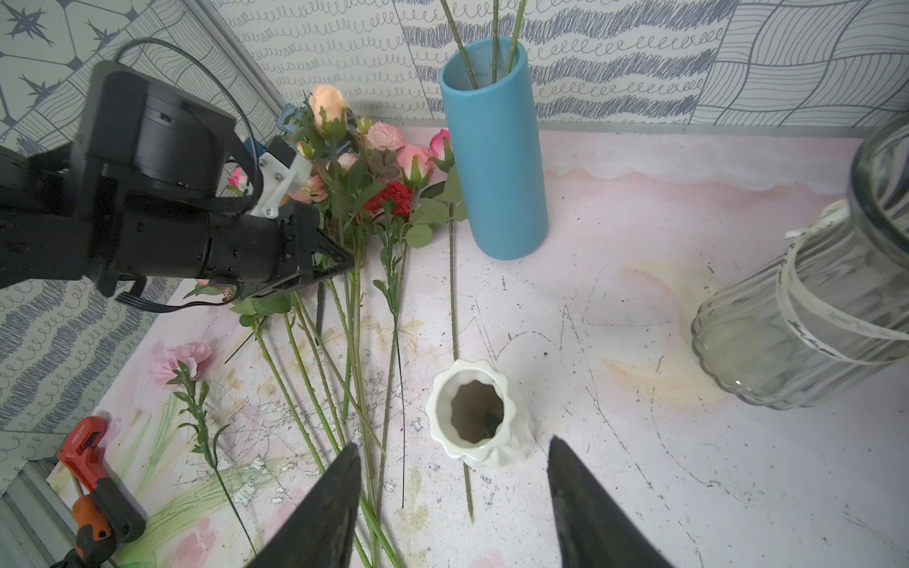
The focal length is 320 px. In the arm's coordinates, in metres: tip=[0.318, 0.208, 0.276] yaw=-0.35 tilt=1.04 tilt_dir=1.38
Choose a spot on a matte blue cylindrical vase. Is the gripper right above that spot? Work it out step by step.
Matte blue cylindrical vase: pixel (490, 115)
Going straight down, the gripper lands at: (520, 479)
Offset right in the picture ~ 0.016 m (as if seen from straight overhead; perspective puts the point's pixel left of the landing spot)
Offset up in the picture ~ 0.227 m
Picture right, in the arm's axes = (cos(yaw), sin(yaw)) = (cos(-0.35), sin(-0.35)) = (0.939, -0.343)
Picture up, in the arm's axes = (-sin(yaw), cos(yaw)) = (0.343, 0.939)
Move = offset right * picture right + offset up * picture up = 0.016 * (0.939, -0.343) + 0.227 * (0.343, 0.939) = (0.093, 0.208) m
New position = tip + move = (0.318, 0.208) + (0.093, 0.208) = (0.411, 0.416) m
Length of the move = sqrt(0.093**2 + 0.208**2) = 0.228 m
Lined up (within 0.02 m)? 0.228 >= 0.02, so no
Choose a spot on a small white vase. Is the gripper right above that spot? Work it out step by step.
Small white vase: pixel (506, 448)
Going straight down, the gripper lands at: (520, 479)
Offset right in the picture ~ 0.006 m (as if seen from straight overhead; perspective puts the point's pixel left of the landing spot)
Offset up in the picture ~ 0.011 m
Picture right, in the arm's axes = (cos(yaw), sin(yaw)) = (cos(-0.35), sin(-0.35)) = (0.939, -0.343)
Picture up, in the arm's axes = (-sin(yaw), cos(yaw)) = (0.343, 0.939)
Move = offset right * picture right + offset up * picture up = 0.006 * (0.939, -0.343) + 0.011 * (0.343, 0.939) = (0.009, 0.008) m
New position = tip + move = (0.318, 0.208) + (0.009, 0.008) = (0.327, 0.216) m
Length of the move = sqrt(0.009**2 + 0.008**2) = 0.012 m
Lined up (within 0.02 m)? 0.012 < 0.02, so yes
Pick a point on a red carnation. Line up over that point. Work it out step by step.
Red carnation: pixel (396, 192)
Going straight down, the gripper lands at: (520, 479)
Offset right in the picture ~ -0.135 m
Offset up in the picture ~ 0.324 m
Picture right, in the arm's axes = (cos(yaw), sin(yaw)) = (cos(-0.35), sin(-0.35)) = (0.939, -0.343)
Picture up, in the arm's axes = (-sin(yaw), cos(yaw)) = (0.343, 0.939)
Move = offset right * picture right + offset up * picture up = -0.135 * (0.939, -0.343) + 0.324 * (0.343, 0.939) = (-0.016, 0.351) m
New position = tip + move = (0.318, 0.208) + (-0.016, 0.351) = (0.302, 0.559) m
Length of the move = sqrt((-0.016)**2 + 0.351**2) = 0.351 m
Lined up before the move (within 0.02 m)? 0.351 >= 0.02, so no
